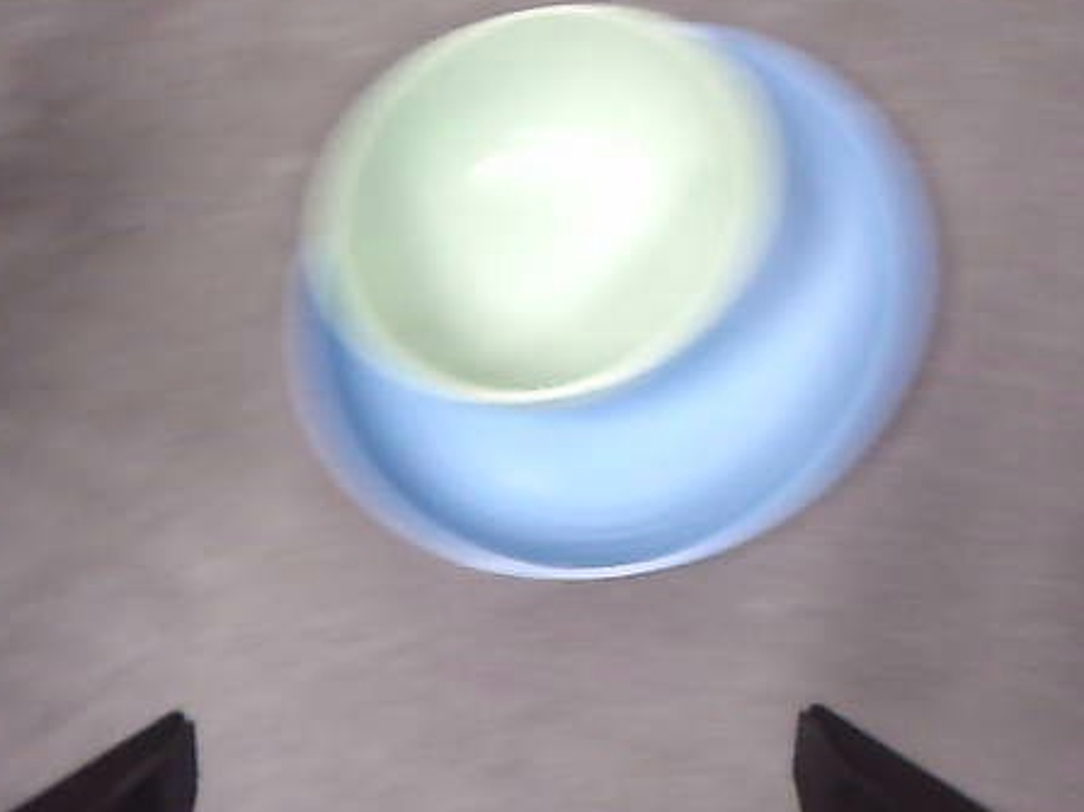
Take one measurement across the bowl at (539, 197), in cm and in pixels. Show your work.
Physical size ~ 12.9 cm
Edge pixels: (543, 10), (543, 398)
Size in pixels = 398 - 10 = 388 px
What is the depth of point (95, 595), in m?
0.381
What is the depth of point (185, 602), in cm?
37.5
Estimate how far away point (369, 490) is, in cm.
37.7
